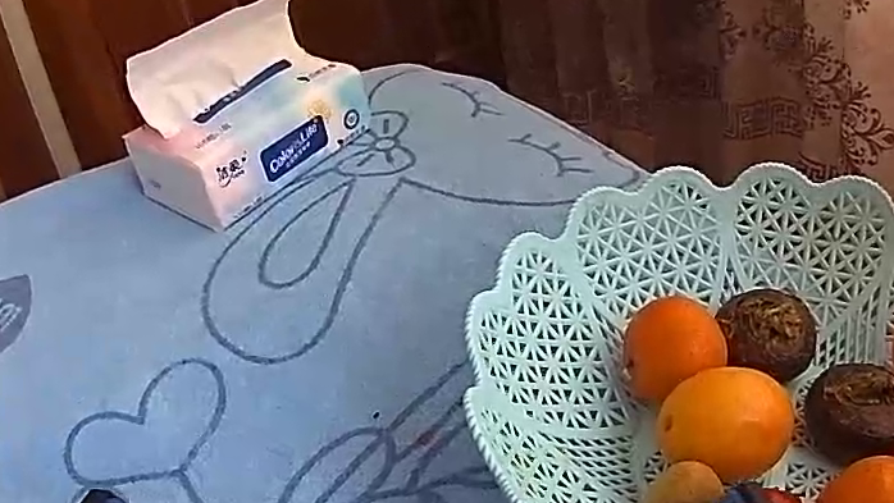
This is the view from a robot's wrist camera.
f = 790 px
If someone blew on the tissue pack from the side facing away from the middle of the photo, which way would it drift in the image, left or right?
right
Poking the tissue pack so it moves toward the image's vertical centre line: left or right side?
left
